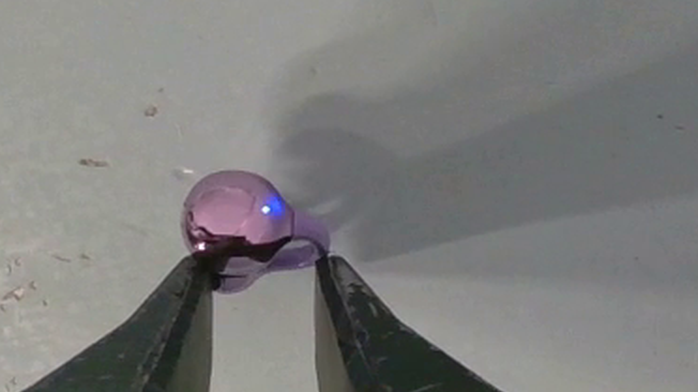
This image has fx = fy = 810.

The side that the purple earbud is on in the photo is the left.
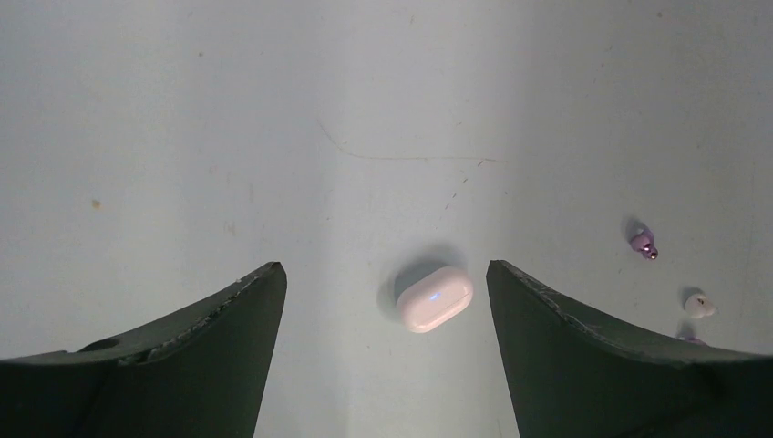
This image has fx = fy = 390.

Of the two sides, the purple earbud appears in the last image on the right.
